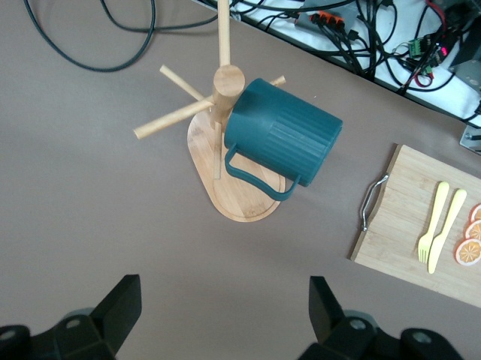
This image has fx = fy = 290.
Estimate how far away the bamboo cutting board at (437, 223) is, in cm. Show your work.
Actual size ≈ 23.7 cm
Edge pixels: (415, 283), (458, 170)
Size in pixels = √((458 - 415)² + (283 - 170)²) = 121 px
Depth = focal length · actual size / size in pixels = 290 · 23.7 / 121 = 56.8 cm
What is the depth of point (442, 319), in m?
0.60
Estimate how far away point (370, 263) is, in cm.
55.3
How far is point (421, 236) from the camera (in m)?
0.56
